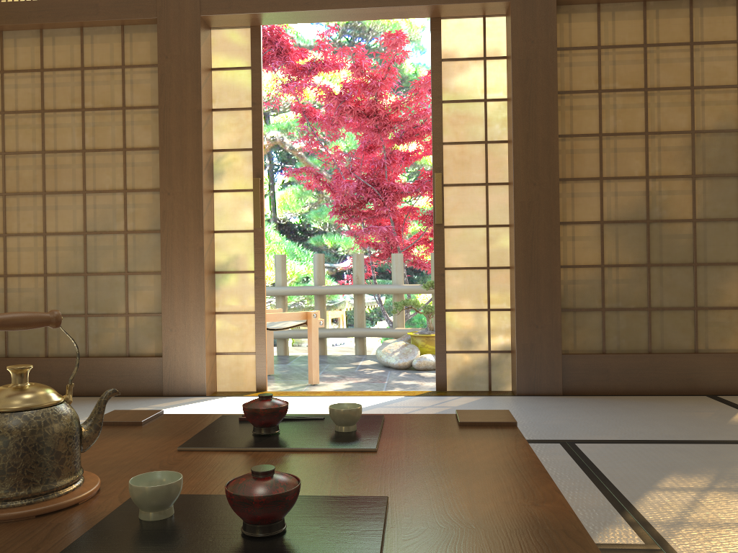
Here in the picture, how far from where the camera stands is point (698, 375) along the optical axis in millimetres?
3570

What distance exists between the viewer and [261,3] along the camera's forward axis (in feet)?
12.2

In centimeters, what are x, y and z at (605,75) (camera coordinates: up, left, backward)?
(115, -135, -365)

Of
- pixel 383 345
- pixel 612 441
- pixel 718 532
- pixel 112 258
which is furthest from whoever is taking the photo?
pixel 383 345

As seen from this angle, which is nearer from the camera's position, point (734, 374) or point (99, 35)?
point (734, 374)

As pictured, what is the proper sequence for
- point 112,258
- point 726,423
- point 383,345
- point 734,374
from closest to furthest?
point 726,423
point 734,374
point 112,258
point 383,345

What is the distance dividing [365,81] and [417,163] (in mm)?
3885

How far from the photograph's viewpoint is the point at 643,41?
363cm

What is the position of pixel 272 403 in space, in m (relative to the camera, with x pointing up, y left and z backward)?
(-0.27, 0.21, -1.36)

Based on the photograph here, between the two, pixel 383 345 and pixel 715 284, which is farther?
pixel 383 345

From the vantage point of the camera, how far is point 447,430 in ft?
4.61

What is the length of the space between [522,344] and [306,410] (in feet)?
4.14

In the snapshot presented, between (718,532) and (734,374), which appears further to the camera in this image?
(734,374)

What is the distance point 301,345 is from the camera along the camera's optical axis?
32.6 feet

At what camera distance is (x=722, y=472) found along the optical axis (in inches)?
85.0

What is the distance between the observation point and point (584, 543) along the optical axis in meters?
0.81

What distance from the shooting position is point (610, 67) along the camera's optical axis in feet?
12.0

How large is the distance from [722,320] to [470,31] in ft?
7.25

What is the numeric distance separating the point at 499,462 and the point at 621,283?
2.78 m

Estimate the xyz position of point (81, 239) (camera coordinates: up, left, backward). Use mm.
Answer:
(225, 1744, -3882)

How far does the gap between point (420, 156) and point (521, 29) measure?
439 centimetres

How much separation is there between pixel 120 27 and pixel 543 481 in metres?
3.80

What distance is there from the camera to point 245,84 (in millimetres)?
3917
